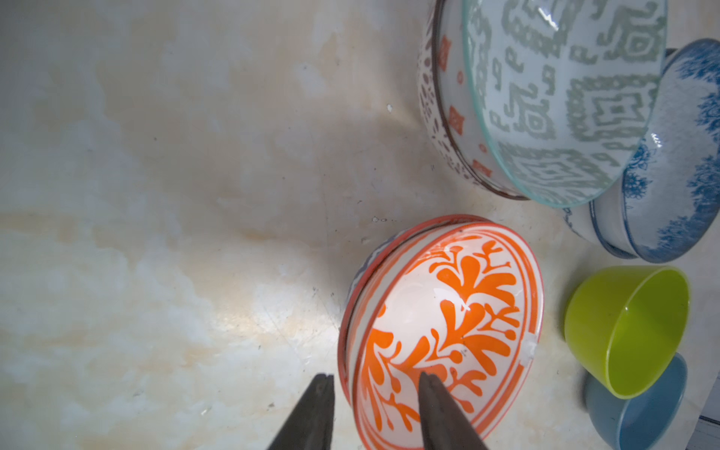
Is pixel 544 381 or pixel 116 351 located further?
pixel 544 381

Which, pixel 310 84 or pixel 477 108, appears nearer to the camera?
pixel 477 108

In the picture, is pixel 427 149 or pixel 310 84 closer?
pixel 310 84

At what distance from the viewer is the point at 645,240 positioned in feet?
0.563

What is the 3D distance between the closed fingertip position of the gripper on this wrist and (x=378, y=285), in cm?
3.2

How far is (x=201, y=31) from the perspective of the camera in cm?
11.6

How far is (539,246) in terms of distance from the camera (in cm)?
21.7

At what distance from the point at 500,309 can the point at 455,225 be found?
0.218 feet

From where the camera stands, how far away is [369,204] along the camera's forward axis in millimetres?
159

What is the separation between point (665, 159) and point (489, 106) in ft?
0.511

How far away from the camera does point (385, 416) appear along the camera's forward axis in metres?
0.126

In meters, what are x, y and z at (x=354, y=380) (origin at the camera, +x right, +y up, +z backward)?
(-0.004, -0.053, -0.097)

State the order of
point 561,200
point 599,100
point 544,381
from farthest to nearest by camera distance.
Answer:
1. point 544,381
2. point 599,100
3. point 561,200

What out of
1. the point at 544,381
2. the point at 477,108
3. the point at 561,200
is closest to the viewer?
the point at 477,108

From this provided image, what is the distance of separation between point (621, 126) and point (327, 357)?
0.204 meters

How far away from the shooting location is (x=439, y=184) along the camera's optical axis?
173 millimetres

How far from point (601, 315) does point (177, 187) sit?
0.998ft

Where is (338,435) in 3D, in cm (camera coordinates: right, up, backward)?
(-2.0, -13.8, -18.4)

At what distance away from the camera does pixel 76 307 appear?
0.393 feet

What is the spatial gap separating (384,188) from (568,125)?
10.7cm

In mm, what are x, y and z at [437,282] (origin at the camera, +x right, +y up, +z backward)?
(45, -29, -159)

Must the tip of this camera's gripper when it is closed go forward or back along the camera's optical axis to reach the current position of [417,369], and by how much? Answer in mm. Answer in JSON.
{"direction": "forward", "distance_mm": 64}

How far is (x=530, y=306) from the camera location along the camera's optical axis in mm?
139

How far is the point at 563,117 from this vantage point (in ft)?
0.464

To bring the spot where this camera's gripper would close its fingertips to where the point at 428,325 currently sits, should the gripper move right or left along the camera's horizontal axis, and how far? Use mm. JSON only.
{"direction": "right", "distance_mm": 40}

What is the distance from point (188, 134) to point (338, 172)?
0.076m

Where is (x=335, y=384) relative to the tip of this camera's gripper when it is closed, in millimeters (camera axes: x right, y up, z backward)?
(-22, -47, -80)
